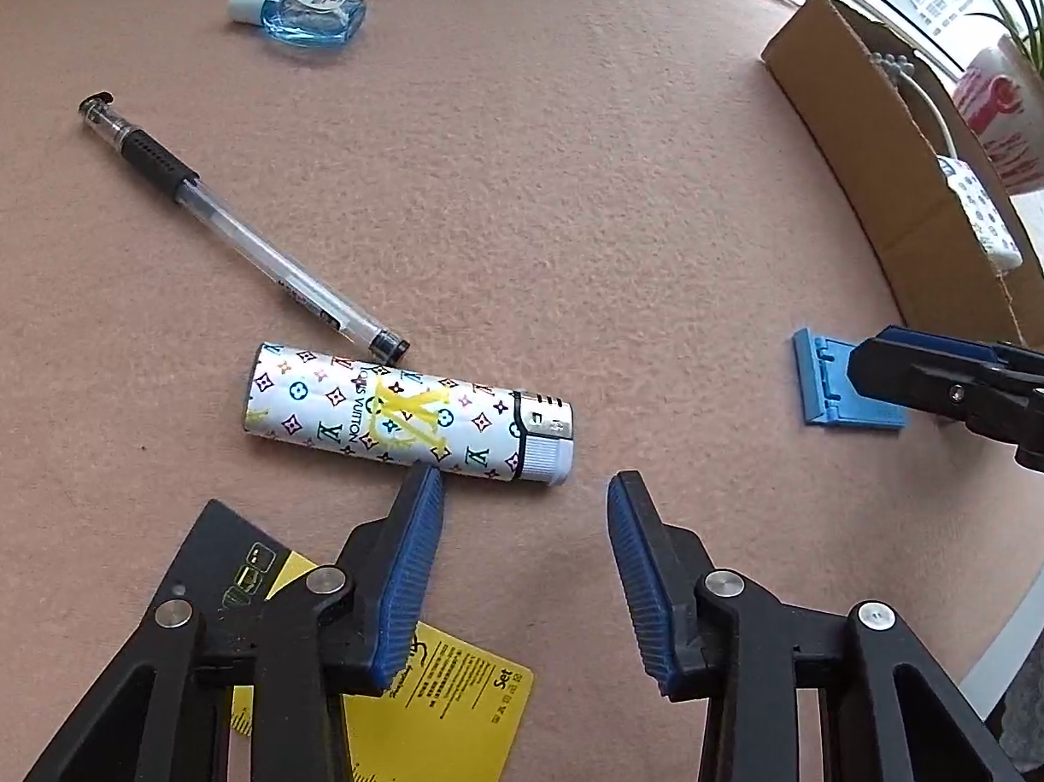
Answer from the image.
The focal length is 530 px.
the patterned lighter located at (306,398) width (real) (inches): 0.8
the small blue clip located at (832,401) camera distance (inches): 7.1
